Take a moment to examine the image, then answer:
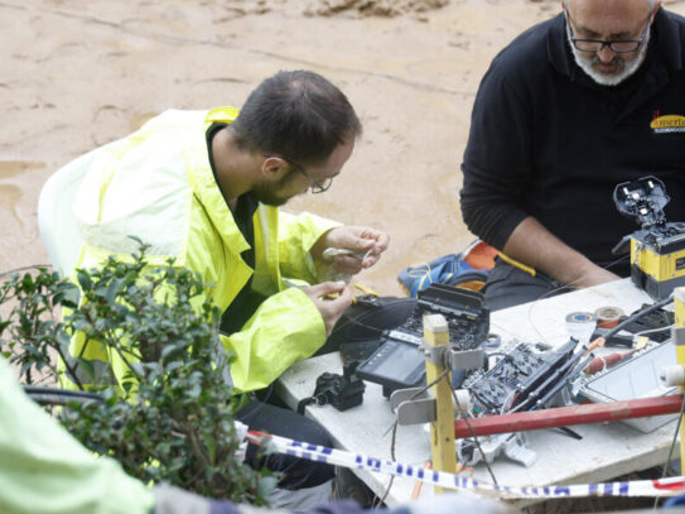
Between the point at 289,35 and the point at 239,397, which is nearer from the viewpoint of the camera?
the point at 239,397

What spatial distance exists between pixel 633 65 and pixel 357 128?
121 cm

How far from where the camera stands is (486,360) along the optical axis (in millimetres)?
7233

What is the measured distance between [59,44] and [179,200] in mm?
10520

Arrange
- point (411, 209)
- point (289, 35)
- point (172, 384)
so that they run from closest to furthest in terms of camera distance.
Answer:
point (172, 384) → point (411, 209) → point (289, 35)

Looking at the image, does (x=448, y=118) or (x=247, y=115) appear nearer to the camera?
(x=247, y=115)

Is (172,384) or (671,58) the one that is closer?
(172,384)

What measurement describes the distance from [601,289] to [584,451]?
5.58 ft

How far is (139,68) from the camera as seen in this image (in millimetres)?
17177

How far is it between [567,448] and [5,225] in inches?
297

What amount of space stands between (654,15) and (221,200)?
2.05 meters

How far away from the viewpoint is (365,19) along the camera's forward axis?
1852 centimetres

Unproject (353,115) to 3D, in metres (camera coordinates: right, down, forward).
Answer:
(0.04, -0.48, 8.29)

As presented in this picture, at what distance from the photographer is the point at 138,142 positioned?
8.16 m

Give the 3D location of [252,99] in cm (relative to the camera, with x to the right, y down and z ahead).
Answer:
(-29, -51, 796)

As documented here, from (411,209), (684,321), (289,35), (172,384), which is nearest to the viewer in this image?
(172,384)

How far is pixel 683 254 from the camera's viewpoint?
7945mm

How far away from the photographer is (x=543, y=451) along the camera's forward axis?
6671 mm

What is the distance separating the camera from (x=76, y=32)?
60.3 ft

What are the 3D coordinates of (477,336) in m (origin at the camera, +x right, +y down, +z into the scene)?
(0.40, 0.24, 7.26)

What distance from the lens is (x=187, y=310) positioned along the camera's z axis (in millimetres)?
5388

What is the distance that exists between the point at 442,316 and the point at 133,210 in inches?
50.3

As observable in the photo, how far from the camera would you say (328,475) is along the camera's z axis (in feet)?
25.7
